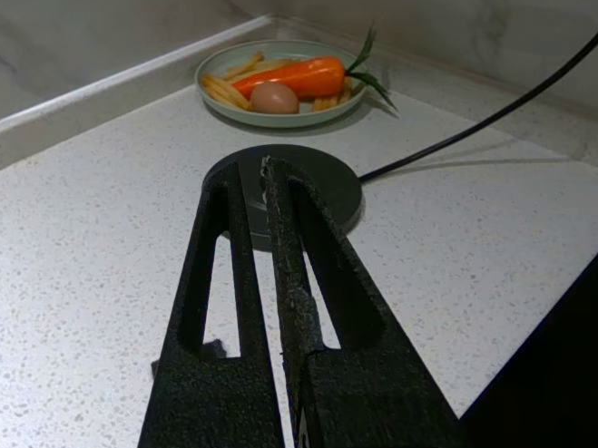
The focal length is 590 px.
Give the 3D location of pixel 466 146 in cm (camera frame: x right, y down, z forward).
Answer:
(16.6, -7.9, 61.5)

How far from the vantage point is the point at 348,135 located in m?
0.625

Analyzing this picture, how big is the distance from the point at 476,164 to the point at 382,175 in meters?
0.093

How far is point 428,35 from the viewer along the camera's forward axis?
0.668 metres

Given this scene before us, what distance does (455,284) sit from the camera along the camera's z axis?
0.460 meters

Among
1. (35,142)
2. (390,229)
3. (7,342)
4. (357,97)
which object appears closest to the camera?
(7,342)

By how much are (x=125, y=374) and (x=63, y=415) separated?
4.6 centimetres

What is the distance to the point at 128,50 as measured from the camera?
0.636m

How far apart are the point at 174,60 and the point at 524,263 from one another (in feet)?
1.434

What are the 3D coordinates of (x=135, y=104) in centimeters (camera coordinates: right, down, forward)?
(-18.9, -13.8, 65.4)

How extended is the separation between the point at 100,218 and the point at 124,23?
243mm

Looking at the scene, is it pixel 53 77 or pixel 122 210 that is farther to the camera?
pixel 53 77

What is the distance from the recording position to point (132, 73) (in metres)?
0.643

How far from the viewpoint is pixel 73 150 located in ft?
1.906

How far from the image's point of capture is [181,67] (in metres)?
0.689

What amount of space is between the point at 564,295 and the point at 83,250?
0.370 metres

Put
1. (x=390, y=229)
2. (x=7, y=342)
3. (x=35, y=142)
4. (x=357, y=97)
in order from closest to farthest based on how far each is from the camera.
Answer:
(x=7, y=342) → (x=390, y=229) → (x=35, y=142) → (x=357, y=97)

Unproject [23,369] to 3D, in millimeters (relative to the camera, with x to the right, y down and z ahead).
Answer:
(-186, 99, 377)

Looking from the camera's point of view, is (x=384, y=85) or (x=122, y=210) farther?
(x=384, y=85)

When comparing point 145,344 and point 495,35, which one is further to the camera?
point 495,35

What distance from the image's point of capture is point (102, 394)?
1.206 ft

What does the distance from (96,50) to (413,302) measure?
41.7 centimetres

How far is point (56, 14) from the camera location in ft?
1.790
